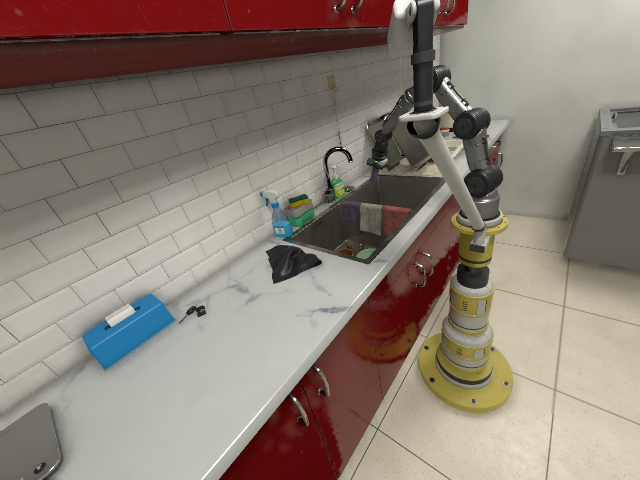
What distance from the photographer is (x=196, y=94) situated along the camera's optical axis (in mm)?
870

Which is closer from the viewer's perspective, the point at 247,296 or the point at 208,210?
the point at 247,296

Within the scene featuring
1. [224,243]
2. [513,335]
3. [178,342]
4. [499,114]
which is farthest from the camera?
[499,114]

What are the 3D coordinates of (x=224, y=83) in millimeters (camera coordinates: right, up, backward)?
(-330, 541, -931)

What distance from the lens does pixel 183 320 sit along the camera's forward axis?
0.843 metres

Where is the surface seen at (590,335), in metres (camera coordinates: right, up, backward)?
(1.417, -0.500, -1.412)

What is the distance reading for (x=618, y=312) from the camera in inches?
58.67

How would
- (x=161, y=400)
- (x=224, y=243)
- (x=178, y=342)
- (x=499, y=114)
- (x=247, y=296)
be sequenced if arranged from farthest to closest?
(x=499, y=114), (x=224, y=243), (x=247, y=296), (x=178, y=342), (x=161, y=400)

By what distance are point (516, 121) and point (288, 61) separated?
2016mm

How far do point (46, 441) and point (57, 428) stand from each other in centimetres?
4.4

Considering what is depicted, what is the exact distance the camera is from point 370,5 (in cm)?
93.5

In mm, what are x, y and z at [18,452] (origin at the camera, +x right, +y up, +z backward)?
(-625, -441, -559)

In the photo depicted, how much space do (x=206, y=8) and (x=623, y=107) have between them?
99.86 inches

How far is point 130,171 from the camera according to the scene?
77.5cm

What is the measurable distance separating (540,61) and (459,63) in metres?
0.545

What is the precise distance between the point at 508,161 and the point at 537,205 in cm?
46.7

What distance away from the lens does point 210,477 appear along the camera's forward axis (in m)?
0.481

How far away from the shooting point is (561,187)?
219.6cm

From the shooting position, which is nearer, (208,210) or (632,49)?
(208,210)

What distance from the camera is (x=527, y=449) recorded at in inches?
42.20

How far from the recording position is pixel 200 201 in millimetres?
945

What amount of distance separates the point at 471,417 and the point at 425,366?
270mm
